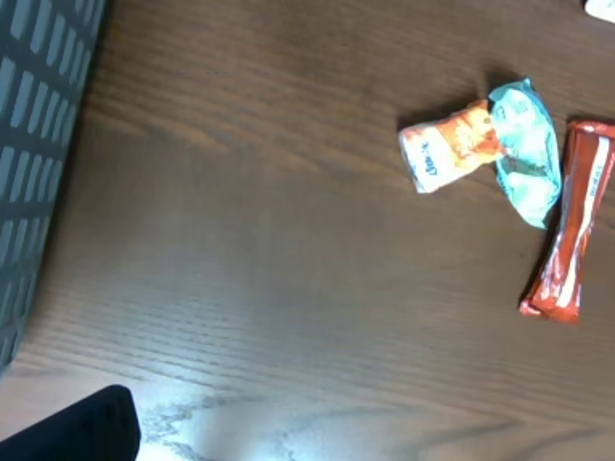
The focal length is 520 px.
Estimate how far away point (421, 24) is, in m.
0.429
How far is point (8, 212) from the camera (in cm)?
26.1
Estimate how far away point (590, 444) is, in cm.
47.1
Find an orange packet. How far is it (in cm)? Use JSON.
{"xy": [596, 138], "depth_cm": 44.4}
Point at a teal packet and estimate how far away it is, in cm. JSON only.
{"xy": [522, 121], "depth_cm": 40.0}
